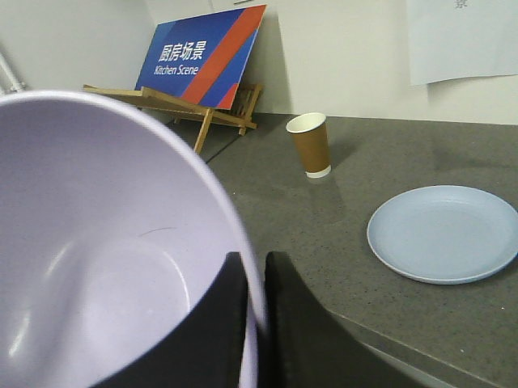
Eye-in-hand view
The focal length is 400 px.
Q: Trimming one side off the image so that the round pale blue plate at [445, 234] stays in, which side goes, the left or right?
A: left
Q: If this photo were printed on thin paper and viewed from the front, which side would the round pale blue plate at [445, 234] be on, right or left?
A: right
Q: Which side of the image is free of the smooth lavender-purple bowl at [106, 243], right or left?
A: right
